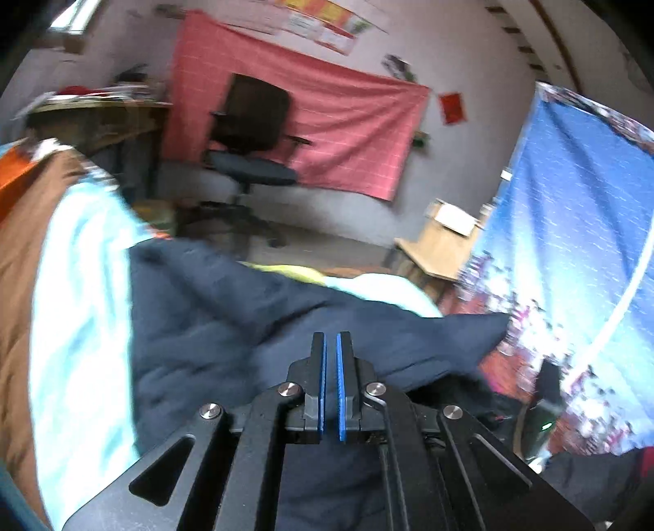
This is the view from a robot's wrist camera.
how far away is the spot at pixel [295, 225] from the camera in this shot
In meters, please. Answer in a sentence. From where the picture was taken, the spot at pixel [295, 225] is about 1.94 metres away.
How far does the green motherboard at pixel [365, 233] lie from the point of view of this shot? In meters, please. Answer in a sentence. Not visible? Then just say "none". none
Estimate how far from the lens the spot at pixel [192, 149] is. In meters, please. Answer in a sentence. Along the camera's viewing axis, the spot at pixel [192, 149] is 1.23 metres out.
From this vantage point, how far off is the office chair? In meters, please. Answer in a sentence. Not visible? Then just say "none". The camera sees the office chair at a depth of 1.24 metres.
